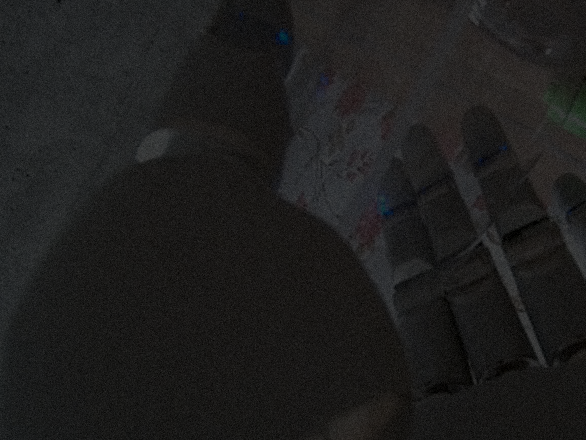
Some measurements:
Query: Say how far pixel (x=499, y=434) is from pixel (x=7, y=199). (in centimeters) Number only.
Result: 86.1
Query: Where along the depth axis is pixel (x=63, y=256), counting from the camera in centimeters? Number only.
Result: 6.1
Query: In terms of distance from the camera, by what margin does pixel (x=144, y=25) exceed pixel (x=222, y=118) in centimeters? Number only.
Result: 68.3
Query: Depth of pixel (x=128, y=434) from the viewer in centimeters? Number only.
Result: 4.8
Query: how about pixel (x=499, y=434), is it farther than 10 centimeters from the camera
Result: no
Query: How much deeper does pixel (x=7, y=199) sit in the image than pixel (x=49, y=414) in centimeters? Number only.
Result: 75.4
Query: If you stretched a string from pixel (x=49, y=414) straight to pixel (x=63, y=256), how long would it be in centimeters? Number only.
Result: 1.7
